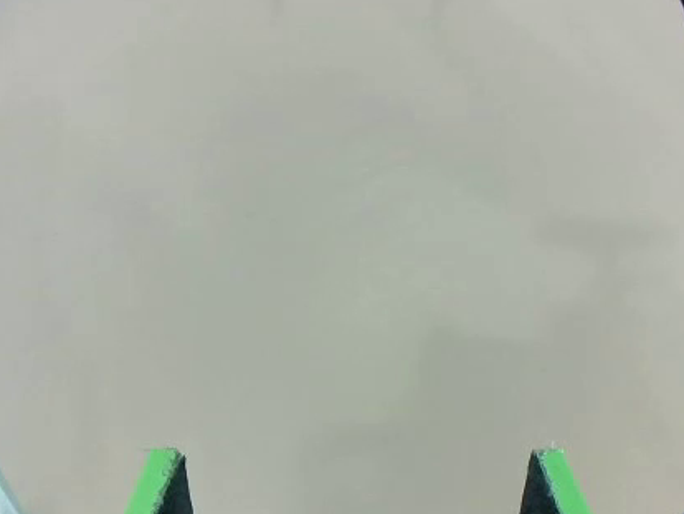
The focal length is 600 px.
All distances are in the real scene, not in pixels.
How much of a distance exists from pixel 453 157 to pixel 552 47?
0.108m

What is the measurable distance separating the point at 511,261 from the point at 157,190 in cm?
23.3

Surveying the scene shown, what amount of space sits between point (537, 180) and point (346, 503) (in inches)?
10.13

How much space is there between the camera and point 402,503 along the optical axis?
1.292 ft

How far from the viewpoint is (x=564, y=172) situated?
0.384 m

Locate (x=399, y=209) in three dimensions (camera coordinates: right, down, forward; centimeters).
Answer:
(3.6, -3.1, 37.6)

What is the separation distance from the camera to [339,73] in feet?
1.196

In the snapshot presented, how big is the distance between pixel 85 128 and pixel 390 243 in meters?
0.210

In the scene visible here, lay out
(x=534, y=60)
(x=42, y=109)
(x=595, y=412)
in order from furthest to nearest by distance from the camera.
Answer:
(x=595, y=412) > (x=534, y=60) > (x=42, y=109)

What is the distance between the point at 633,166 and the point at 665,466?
9.58 inches

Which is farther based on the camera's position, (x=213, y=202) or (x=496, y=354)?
(x=496, y=354)

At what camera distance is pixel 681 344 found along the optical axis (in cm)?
40.5

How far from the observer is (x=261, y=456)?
15.01 inches

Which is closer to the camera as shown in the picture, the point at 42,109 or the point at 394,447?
the point at 42,109

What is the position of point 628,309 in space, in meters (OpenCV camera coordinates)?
(0.208, 0.035, 0.397)

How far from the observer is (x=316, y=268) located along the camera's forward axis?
374mm

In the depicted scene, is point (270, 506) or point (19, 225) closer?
point (19, 225)

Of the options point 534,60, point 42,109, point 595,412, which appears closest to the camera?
point 42,109

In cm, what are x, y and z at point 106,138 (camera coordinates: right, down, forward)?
(-14.9, -7.7, 35.4)

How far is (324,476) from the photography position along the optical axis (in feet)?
1.269

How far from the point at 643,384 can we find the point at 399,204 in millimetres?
233

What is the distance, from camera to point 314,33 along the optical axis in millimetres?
361

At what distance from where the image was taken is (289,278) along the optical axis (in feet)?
1.223
